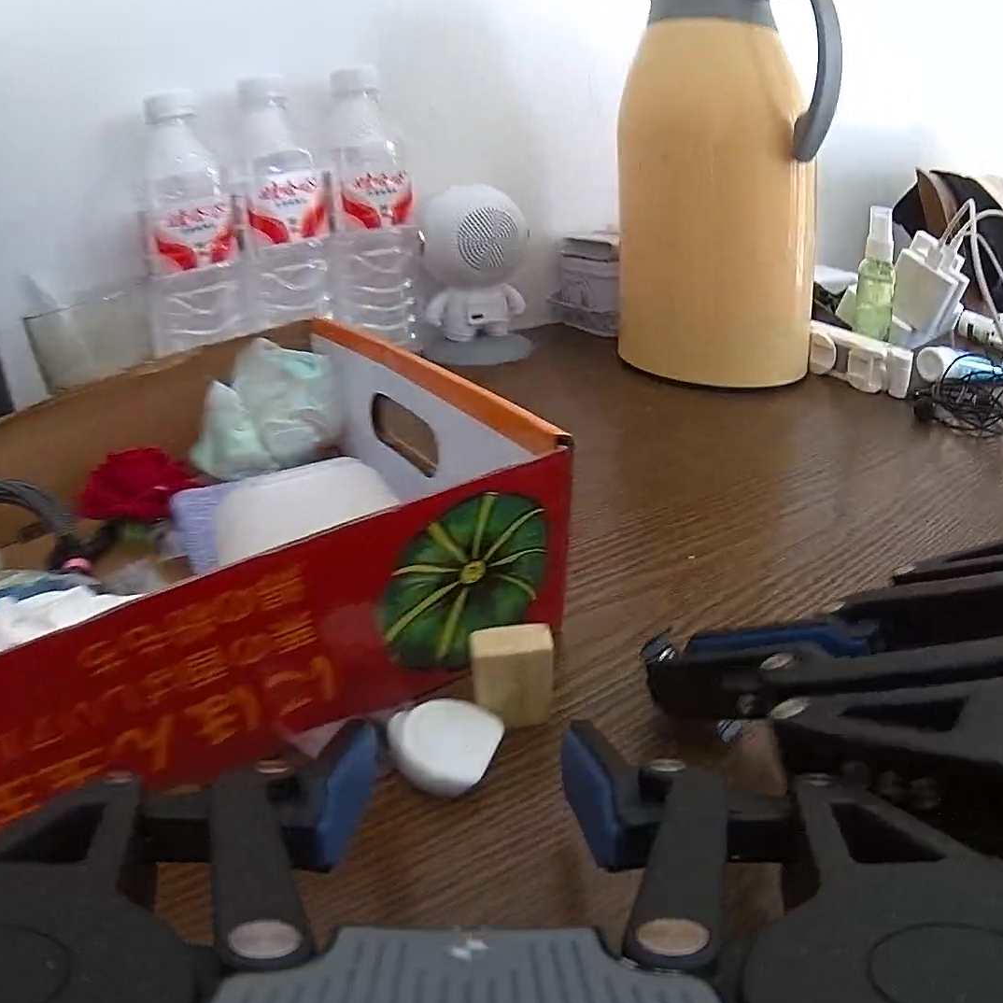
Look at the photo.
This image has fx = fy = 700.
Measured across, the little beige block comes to 2.3 cm.
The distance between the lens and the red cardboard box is 16.7 cm.
